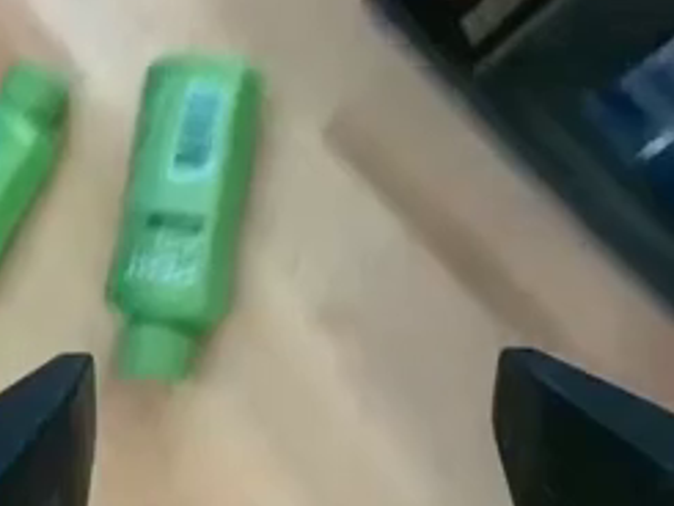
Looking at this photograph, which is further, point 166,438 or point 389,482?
point 166,438

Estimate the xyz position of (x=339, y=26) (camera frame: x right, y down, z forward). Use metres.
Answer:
(0.000, -0.072, 0.286)

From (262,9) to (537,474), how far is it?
22.3 cm

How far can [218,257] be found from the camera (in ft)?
0.867

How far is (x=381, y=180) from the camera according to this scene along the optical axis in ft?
0.892

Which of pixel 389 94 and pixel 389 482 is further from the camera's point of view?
pixel 389 94

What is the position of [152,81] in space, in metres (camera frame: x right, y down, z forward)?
(-0.058, -0.054, 0.274)

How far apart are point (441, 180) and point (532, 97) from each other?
0.034 meters

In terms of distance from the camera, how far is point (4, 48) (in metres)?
0.326

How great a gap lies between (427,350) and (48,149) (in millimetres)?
141

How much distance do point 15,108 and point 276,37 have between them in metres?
0.089

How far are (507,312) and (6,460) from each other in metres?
0.195

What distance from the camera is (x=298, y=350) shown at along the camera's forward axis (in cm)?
26.9

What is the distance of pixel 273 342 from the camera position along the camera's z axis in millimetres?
272

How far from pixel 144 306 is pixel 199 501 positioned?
6.2cm

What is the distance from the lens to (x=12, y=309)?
302 mm

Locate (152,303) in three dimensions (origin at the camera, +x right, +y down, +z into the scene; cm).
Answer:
(-5.4, 1.5, 25.8)

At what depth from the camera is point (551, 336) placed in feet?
0.818

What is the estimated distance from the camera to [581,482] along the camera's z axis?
3.66 inches

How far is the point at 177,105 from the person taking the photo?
0.875 ft
